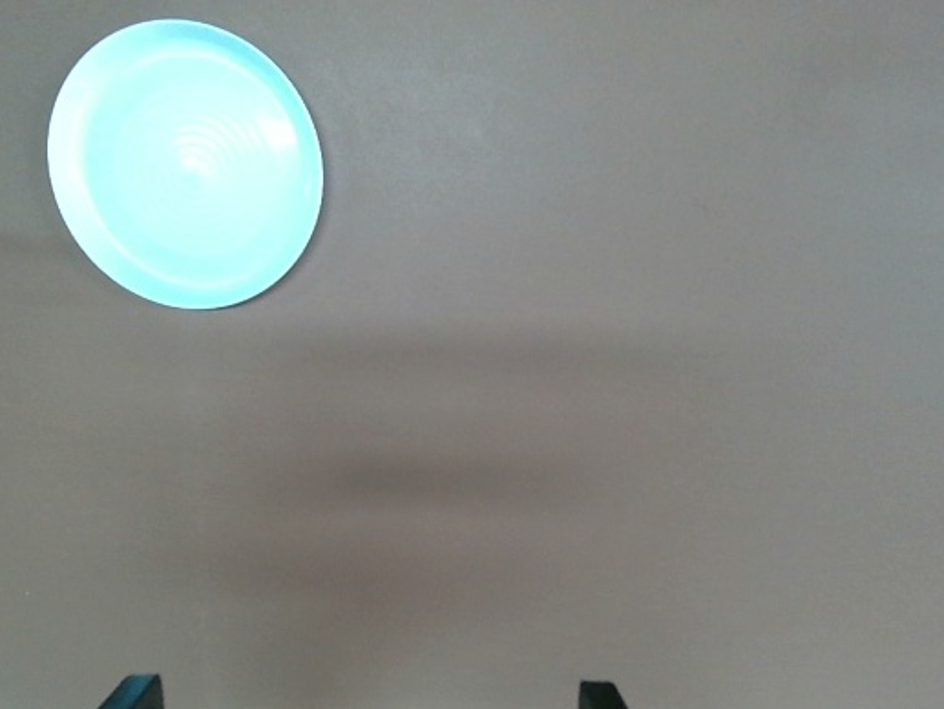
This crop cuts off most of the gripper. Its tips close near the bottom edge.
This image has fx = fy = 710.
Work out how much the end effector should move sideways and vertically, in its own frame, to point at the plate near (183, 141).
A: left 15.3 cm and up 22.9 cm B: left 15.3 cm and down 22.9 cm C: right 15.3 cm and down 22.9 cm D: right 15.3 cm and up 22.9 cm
A: left 15.3 cm and up 22.9 cm
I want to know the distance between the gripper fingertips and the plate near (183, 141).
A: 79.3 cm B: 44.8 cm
B: 44.8 cm
